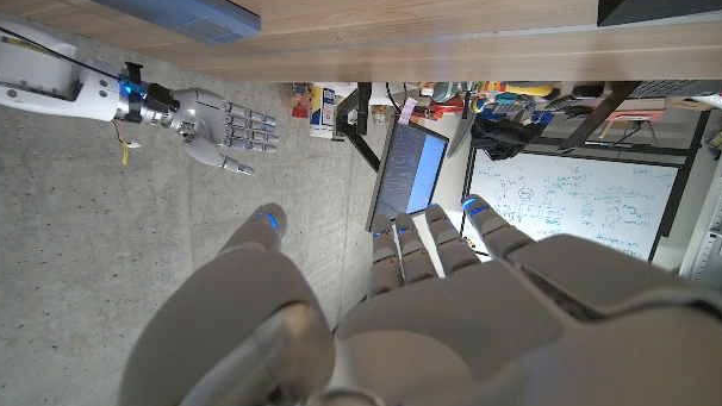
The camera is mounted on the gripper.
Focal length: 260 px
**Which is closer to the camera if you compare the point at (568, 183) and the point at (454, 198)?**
the point at (568, 183)

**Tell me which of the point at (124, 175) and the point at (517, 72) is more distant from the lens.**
the point at (124, 175)

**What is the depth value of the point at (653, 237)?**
around 1.64 m

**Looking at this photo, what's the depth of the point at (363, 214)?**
around 2.30 m

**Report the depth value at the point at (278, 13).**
around 0.43 m

